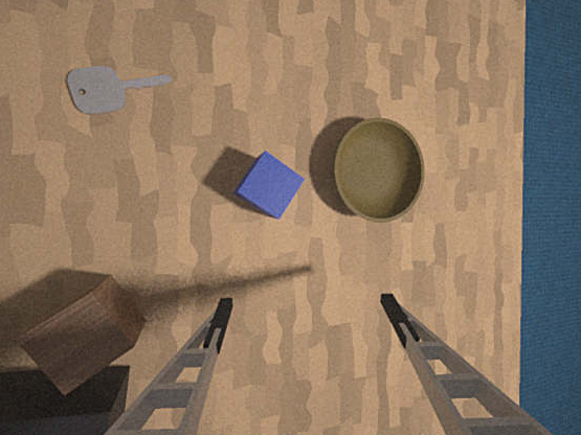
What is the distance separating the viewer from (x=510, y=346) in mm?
299

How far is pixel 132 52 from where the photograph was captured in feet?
0.60

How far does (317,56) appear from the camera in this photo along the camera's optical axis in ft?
0.72

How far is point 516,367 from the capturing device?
0.993ft

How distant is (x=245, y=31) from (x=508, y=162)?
0.28 meters

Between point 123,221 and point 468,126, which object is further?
point 468,126

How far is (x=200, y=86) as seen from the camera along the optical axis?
0.20m

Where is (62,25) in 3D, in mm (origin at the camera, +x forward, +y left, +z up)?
(170, 138, 116)

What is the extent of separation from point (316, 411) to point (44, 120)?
0.915ft

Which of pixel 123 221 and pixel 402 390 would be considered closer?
pixel 123 221

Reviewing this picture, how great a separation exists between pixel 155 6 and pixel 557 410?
2.49 metres

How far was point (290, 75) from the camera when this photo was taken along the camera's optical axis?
8.41 inches

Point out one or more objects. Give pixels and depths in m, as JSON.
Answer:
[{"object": "bowl", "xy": [379, 169], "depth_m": 0.236}, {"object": "key", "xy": [106, 88], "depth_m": 0.176}, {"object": "cube", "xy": [269, 185], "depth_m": 0.181}, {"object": "block", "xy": [84, 335], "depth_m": 0.151}]

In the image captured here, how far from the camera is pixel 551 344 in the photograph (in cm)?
160.7

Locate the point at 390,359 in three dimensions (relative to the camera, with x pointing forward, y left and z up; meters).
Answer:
(0.255, -0.088, -0.123)

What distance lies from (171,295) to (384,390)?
7.80 inches

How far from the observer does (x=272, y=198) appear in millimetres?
183
